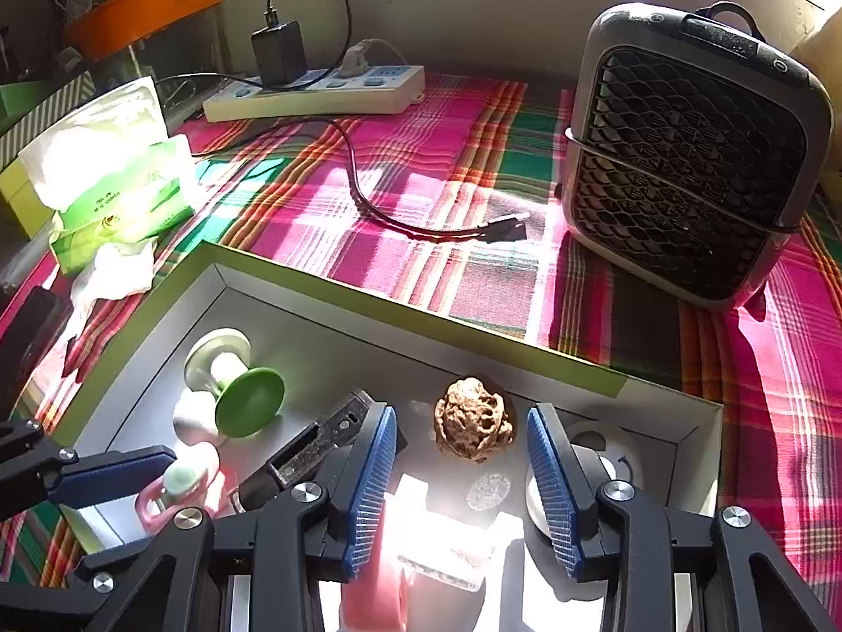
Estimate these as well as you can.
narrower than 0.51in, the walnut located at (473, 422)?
No.

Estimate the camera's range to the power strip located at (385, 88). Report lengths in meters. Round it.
Around 0.31m.

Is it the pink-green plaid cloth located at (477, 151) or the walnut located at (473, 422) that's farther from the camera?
The pink-green plaid cloth.

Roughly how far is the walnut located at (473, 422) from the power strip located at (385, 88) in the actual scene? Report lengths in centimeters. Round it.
Around 31cm.

